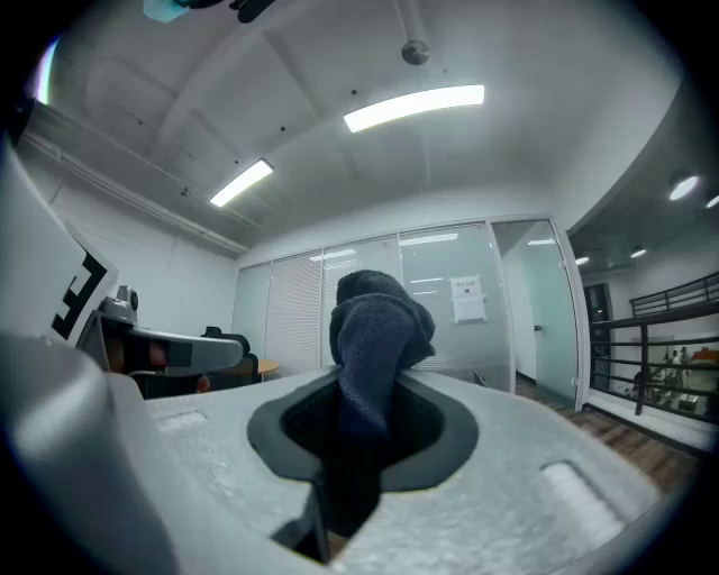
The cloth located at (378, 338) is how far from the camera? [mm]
90 millimetres.
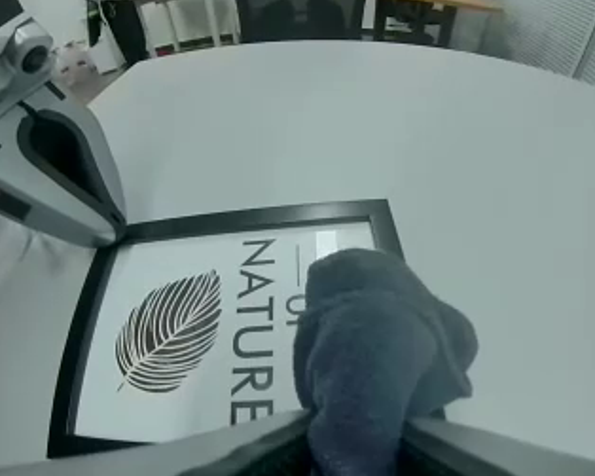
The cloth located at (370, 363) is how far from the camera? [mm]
85 millimetres.
